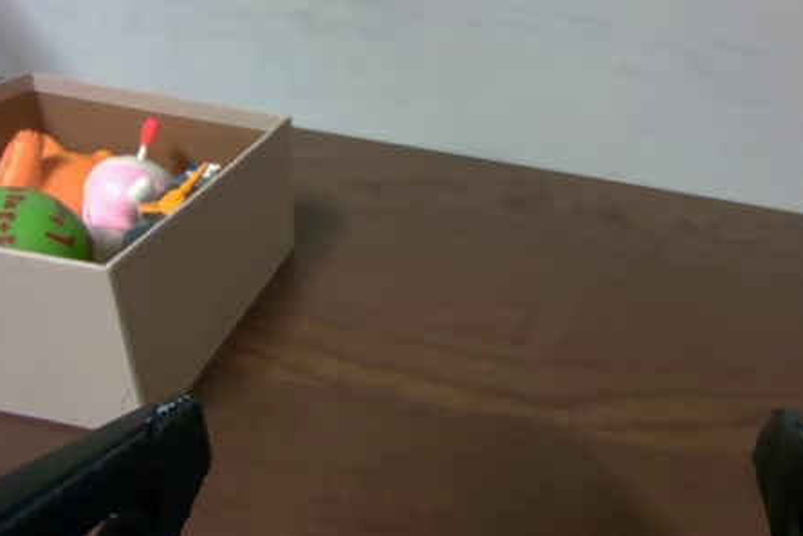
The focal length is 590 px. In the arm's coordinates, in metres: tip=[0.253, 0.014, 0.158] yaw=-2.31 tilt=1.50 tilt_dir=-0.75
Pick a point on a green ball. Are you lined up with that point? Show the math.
Green ball: at (4, 224)
Spot straight below the gripper: below the image
Error right in the image: about -0.210 m
Error up in the image: about 0.164 m
Image right, in the arm's axes = (cos(yaw), sin(yaw)) = (cos(-2.31), sin(-2.31)) = (-0.674, -0.739)
Image up, in the arm's axes = (-sin(yaw), cos(yaw)) = (0.739, -0.674)
Move = error right * image right + error up * image up = -0.210 * (-0.674, -0.739) + 0.164 * (0.739, -0.674) = (0.263, 0.045) m
Goal = tip + move = (0.253, 0.014) + (0.263, 0.045) = (0.516, 0.059) m
Length of the move = sqrt(0.263^2 + 0.045^2) = 0.267 m
Lined up (within 0.02 m)? 0.267 >= 0.02, so no
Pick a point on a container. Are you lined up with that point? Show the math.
Container: at (177, 298)
Spot straight below the gripper: below the image
Error right in the image: about -0.139 m
Error up in the image: about 0.168 m
Image right, in the arm's axes = (cos(yaw), sin(yaw)) = (cos(-2.31), sin(-2.31)) = (-0.674, -0.739)
Image up, in the arm's axes = (-sin(yaw), cos(yaw)) = (0.739, -0.674)
Move = error right * image right + error up * image up = -0.139 * (-0.674, -0.739) + 0.168 * (0.739, -0.674) = (0.218, -0.011) m
Goal = tip + move = (0.253, 0.014) + (0.218, -0.011) = (0.471, 0.003) m
Length of the move = sqrt(0.218^2 + (-0.011)^2) = 0.218 m
Lined up (within 0.02 m)? 0.218 >= 0.02, so no
